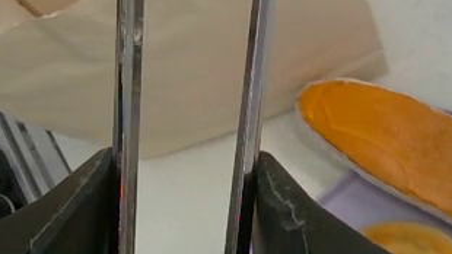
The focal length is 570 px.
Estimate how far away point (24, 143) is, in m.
0.680
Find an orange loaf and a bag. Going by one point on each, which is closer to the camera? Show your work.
Orange loaf: pixel (404, 143), depth ≈ 44.2 cm
Bag: pixel (19, 37), depth ≈ 31.2 cm
Comparison: 31.2 < 44.2
Closer: bag
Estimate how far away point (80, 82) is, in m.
0.375
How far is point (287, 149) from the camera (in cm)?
53.8
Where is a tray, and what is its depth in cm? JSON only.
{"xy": [362, 205], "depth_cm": 48.6}
